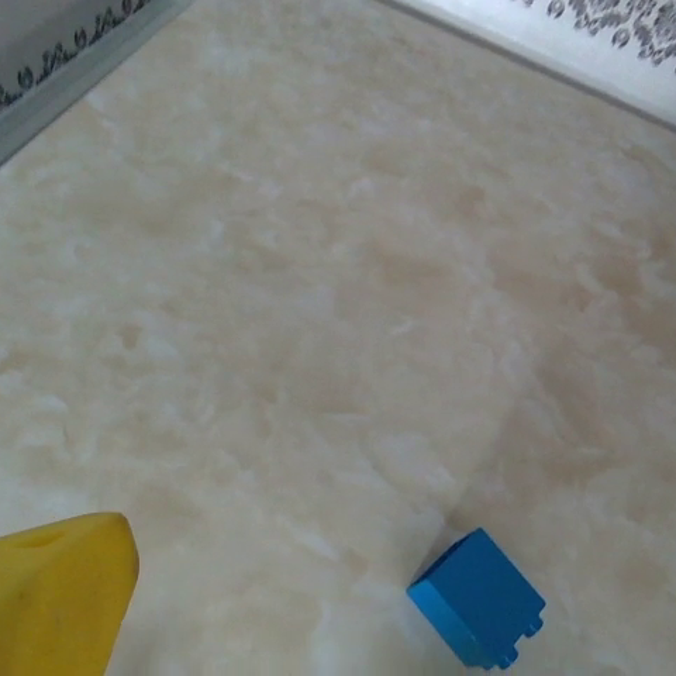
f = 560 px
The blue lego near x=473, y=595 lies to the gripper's right.
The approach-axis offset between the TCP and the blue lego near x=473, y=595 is 8 cm.
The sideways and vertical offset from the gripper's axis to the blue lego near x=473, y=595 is 2 cm to the right and 11 cm down.
